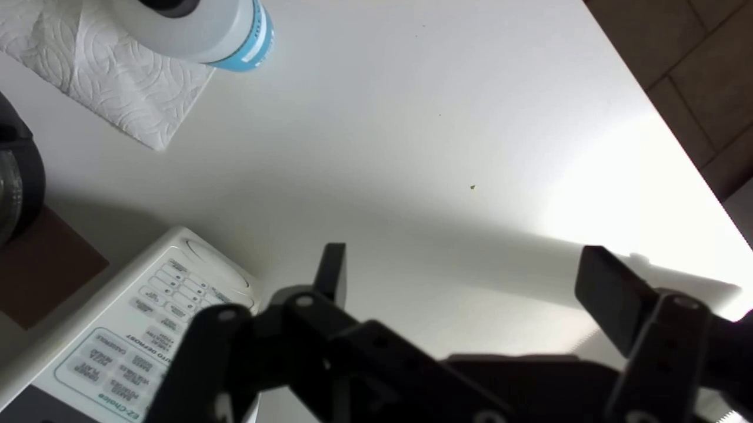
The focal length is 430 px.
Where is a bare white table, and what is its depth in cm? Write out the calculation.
Pixel: (382, 147)
Opposite edges: (47, 183), (705, 183)
Apparent span = 705 − 47 = 658 px
True span ≈ 64.9 cm
Distance from the camera = focal length × true span / apparent span = 430 × 64.9 / 658 = 42.4 cm
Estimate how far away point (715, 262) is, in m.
0.49
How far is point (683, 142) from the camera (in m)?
1.23
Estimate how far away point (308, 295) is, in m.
0.12
